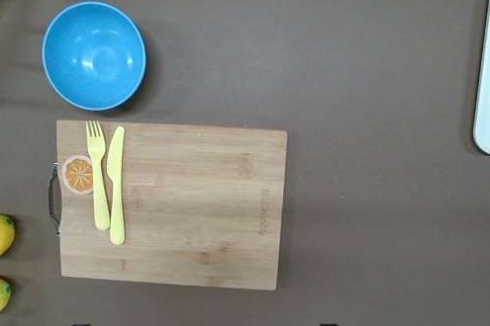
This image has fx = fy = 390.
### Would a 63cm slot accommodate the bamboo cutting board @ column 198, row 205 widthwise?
yes

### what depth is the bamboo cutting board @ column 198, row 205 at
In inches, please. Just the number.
21.7

